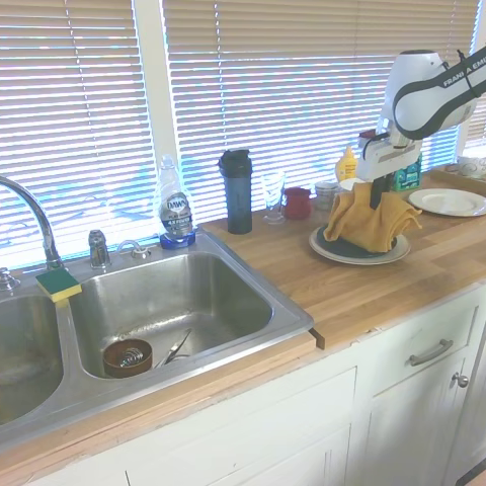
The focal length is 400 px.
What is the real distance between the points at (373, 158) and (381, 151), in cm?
2.4
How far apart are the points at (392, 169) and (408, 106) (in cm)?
22.4
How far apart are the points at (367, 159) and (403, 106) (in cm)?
15.4
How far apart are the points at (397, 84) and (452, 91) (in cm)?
16.2
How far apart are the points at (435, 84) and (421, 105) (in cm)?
3.8
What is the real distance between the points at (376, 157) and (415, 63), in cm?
18.7
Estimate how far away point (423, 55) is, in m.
0.75
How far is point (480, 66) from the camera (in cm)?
61.2
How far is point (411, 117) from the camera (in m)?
0.70
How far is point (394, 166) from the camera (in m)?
0.91
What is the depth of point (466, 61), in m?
0.62
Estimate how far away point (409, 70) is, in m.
0.77
